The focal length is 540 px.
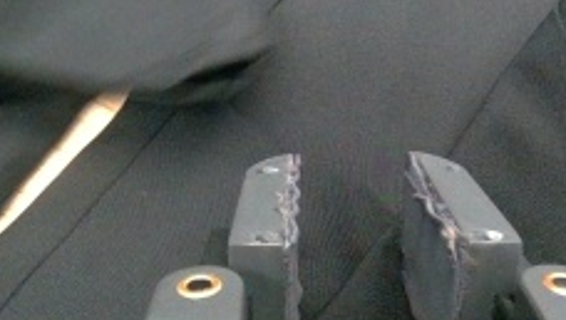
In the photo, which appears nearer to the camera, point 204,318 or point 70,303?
point 204,318

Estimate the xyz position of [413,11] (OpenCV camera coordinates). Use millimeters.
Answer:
(44, -50, 180)

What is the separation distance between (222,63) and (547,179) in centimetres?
9.6

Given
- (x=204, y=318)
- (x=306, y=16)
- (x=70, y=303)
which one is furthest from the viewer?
(x=306, y=16)

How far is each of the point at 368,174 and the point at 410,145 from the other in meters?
0.016

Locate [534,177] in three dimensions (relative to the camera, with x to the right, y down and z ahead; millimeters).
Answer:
(62, 4, 131)

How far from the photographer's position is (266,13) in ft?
0.603

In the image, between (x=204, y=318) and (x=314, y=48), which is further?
(x=314, y=48)

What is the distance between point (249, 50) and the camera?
16.6 cm

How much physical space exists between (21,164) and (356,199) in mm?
98

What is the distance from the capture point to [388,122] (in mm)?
162

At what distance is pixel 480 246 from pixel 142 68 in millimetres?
116

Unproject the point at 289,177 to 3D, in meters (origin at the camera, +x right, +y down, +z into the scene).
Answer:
(0.001, 0.003, 0.095)

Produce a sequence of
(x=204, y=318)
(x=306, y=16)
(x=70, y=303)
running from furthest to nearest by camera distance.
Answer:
(x=306, y=16)
(x=70, y=303)
(x=204, y=318)

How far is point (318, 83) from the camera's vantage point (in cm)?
17.1

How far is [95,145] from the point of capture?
0.547ft

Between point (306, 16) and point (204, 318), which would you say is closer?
point (204, 318)

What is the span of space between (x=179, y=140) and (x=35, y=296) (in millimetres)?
58

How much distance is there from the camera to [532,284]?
0.217 ft

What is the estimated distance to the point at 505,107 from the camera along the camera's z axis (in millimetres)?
152

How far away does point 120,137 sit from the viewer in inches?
6.61

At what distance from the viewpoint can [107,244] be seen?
149 millimetres

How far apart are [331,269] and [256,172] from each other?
55 mm
